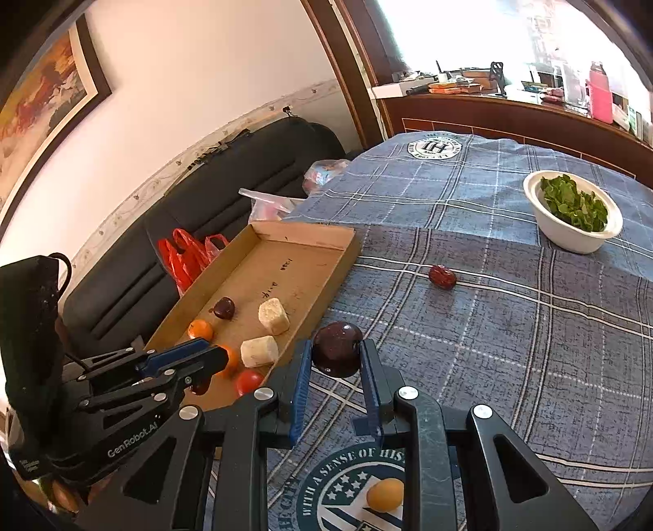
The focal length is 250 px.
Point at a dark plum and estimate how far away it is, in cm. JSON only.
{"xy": [337, 353], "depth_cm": 11.7}
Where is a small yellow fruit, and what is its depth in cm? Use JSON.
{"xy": [385, 494], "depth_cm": 12.2}
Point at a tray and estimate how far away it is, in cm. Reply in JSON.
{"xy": [302, 266], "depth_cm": 34.1}
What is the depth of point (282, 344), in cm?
26.3
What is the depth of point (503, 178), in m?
0.335
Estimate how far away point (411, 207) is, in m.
0.358
